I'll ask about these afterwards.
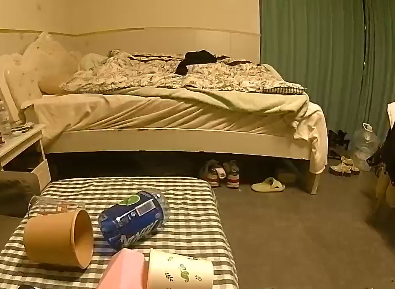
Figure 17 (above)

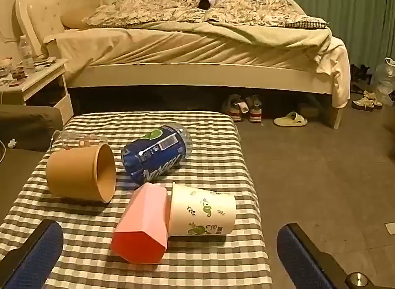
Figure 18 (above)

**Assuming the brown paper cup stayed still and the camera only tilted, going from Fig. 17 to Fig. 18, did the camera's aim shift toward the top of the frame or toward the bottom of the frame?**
toward the bottom of the frame

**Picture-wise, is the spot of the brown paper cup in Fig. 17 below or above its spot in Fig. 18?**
below

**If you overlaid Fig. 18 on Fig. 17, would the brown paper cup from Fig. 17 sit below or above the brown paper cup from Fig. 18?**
below

